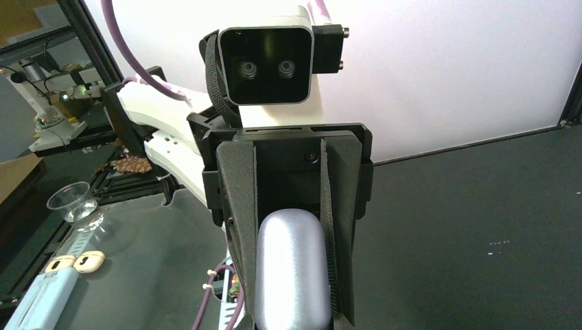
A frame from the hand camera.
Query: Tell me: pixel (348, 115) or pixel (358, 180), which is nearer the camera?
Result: Pixel (358, 180).
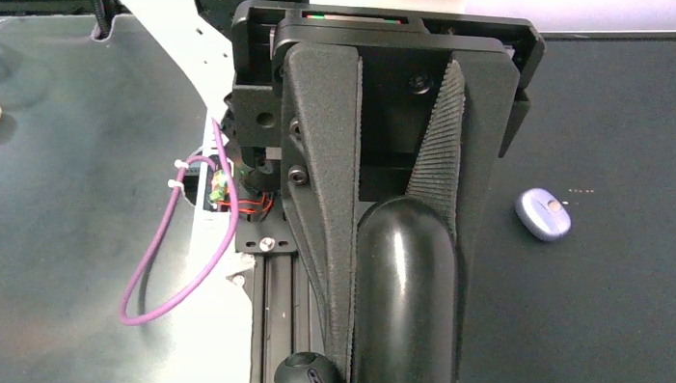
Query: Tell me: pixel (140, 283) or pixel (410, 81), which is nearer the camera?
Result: Pixel (410, 81).
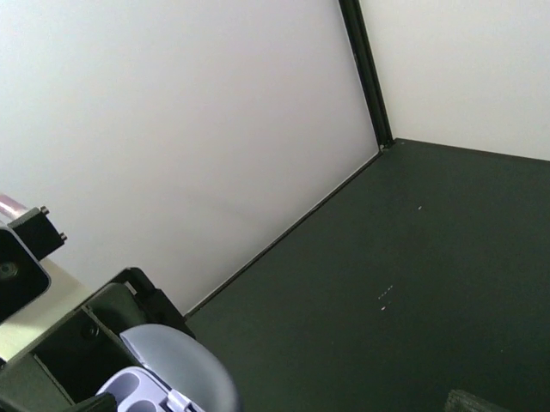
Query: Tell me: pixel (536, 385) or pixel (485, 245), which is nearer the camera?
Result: Pixel (536, 385).
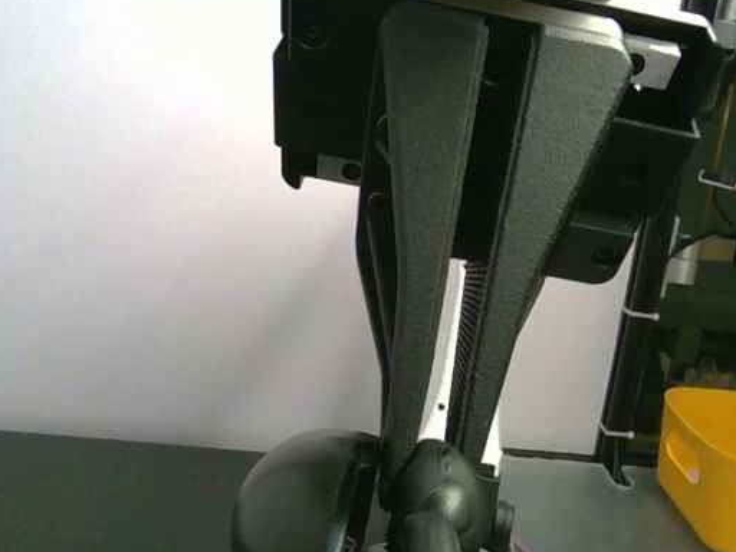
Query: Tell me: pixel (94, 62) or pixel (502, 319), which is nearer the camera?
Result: Pixel (502, 319).
